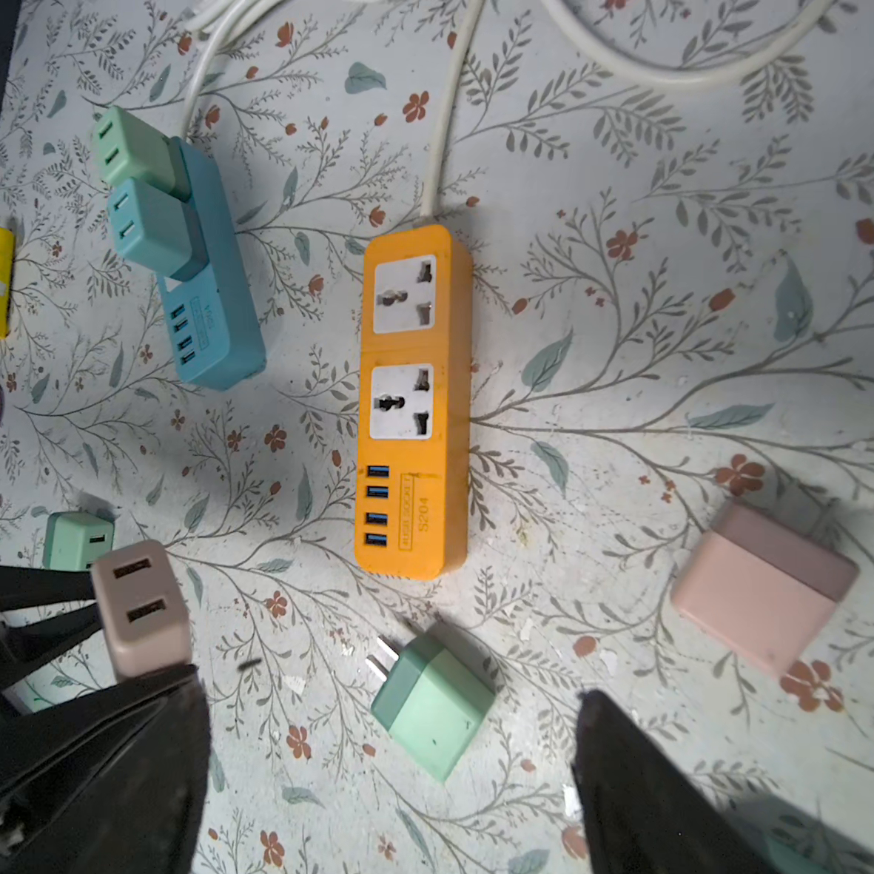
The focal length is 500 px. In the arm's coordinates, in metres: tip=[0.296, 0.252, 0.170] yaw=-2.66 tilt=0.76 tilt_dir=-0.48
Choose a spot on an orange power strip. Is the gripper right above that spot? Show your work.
Orange power strip: at (411, 400)
Where the gripper would land: (548, 590)
Error right in the picture: about -0.054 m
Error up in the picture: about 0.084 m
Picture right, in the arm's axes = (cos(yaw), sin(yaw)) = (cos(-2.66), sin(-2.66)) = (-0.886, -0.463)
Picture up, in the arm's axes = (-sin(yaw), cos(yaw)) = (0.463, -0.886)
Move = error right * picture right + error up * picture up = -0.054 * (-0.886, -0.463) + 0.084 * (0.463, -0.886) = (0.087, -0.049) m
Target = tip + move = (0.296, 0.252) + (0.087, -0.049) = (0.383, 0.203) m
Distance to move = sqrt(0.087^2 + (-0.049)^2) = 0.100 m
Lined up (within 0.02 m)? 0.100 >= 0.02, so no
